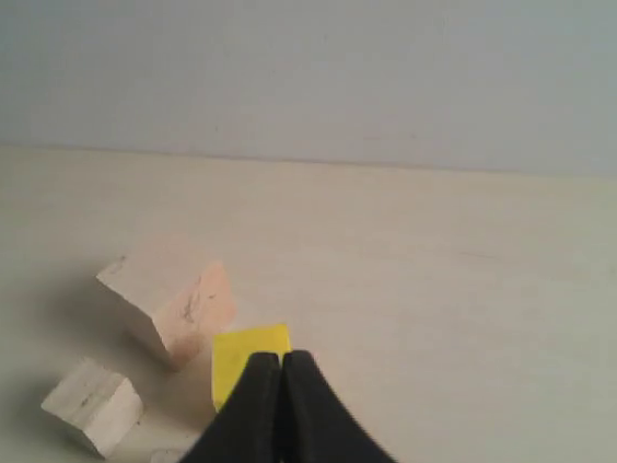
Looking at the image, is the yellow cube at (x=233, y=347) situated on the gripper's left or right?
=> Left
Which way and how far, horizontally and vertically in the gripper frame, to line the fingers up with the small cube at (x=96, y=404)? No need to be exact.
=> 13 centimeters left, 18 centimeters down
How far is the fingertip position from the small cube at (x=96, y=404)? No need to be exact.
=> 33 centimeters
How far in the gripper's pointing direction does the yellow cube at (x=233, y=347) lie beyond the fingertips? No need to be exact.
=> 26 centimeters
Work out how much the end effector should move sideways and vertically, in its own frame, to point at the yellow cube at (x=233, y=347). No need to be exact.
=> 3 centimeters left, 15 centimeters down
